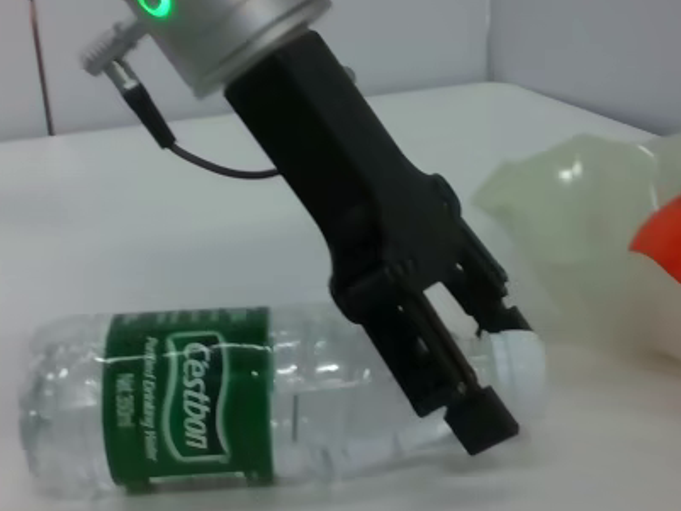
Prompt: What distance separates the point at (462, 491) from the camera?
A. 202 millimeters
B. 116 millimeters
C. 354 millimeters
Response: C.

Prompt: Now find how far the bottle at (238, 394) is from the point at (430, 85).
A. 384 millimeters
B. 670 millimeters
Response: B.

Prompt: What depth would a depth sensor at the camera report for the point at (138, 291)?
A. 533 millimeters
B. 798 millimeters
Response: A.

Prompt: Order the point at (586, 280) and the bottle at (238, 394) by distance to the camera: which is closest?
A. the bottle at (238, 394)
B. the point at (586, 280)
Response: A.

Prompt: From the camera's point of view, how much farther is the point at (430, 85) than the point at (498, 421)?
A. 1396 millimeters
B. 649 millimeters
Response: B.

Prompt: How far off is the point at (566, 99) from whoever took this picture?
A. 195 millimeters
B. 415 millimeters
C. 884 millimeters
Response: C.

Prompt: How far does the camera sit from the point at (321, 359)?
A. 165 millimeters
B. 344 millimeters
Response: B.

